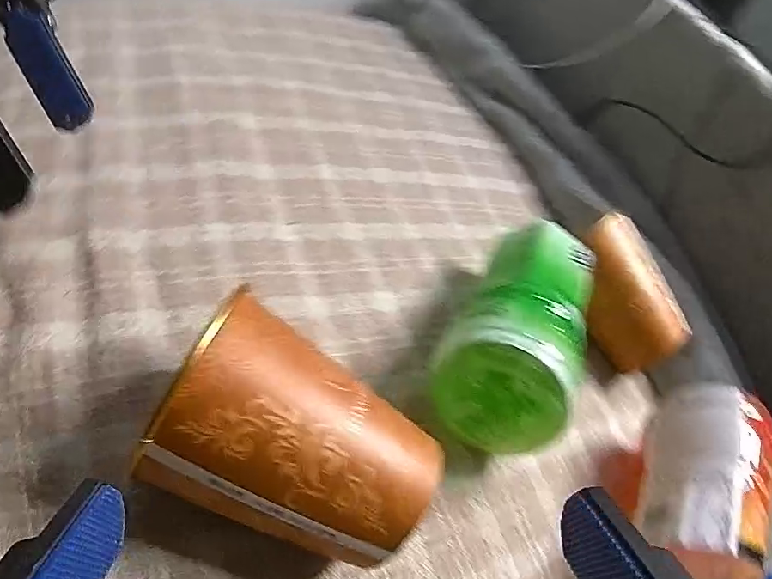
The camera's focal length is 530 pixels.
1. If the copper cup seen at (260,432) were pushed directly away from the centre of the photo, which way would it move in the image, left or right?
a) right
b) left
b
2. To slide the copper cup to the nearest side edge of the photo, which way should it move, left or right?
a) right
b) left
b
